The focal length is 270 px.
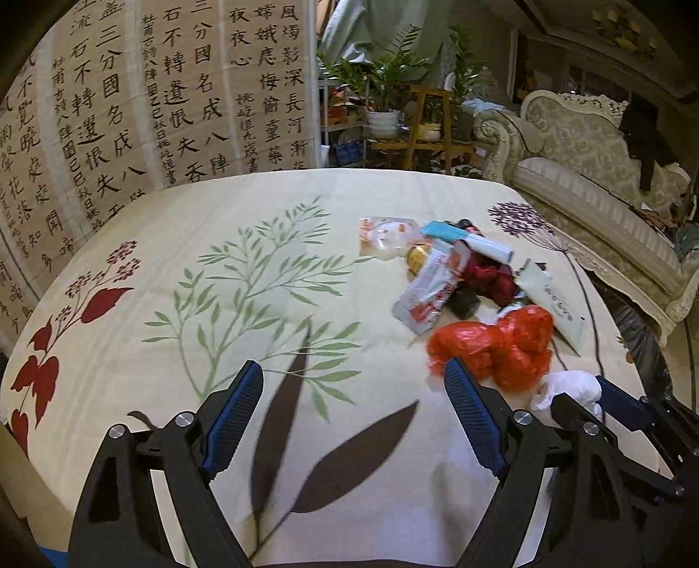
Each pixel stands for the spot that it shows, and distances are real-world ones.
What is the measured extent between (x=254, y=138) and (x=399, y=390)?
0.952 m

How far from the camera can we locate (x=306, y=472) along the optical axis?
4.60 inches

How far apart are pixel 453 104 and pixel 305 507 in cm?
139.4

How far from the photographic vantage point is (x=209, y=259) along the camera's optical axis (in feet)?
0.797

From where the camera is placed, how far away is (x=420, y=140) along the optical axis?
3.499 ft

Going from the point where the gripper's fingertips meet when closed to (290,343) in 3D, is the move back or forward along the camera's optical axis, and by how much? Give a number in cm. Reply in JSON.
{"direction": "forward", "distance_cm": 4.5}

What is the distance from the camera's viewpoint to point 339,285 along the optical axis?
21.6 centimetres

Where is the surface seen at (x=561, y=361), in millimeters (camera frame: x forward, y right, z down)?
(155, 160, 52)

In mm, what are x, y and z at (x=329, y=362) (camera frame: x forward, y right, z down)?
(166, -15, 43)

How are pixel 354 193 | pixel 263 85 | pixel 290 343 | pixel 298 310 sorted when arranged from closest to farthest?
pixel 290 343, pixel 298 310, pixel 354 193, pixel 263 85

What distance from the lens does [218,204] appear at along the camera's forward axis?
0.338 m

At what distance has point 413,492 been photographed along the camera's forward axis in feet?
0.355

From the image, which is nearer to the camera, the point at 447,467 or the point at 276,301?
the point at 447,467

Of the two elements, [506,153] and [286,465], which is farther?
[506,153]

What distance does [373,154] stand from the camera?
138.9 centimetres

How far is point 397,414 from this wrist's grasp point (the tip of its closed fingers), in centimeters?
4.4

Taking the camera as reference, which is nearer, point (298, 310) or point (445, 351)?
point (445, 351)

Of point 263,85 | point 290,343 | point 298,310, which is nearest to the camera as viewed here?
point 290,343

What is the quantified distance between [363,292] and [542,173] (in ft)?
4.986

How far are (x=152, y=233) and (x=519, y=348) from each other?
0.431 m

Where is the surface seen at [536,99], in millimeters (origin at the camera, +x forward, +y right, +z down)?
(1304, 1446, -1532)

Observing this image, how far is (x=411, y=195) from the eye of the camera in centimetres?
34.0

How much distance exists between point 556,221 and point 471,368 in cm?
156.7

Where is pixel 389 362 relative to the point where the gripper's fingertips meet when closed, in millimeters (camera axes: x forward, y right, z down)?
(35, 24, 9)

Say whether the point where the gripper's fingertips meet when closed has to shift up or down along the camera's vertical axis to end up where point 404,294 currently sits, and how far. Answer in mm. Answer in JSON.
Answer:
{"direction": "up", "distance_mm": 34}

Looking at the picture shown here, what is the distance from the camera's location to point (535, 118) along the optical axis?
1361 mm

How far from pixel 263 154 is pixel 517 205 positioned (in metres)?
0.860
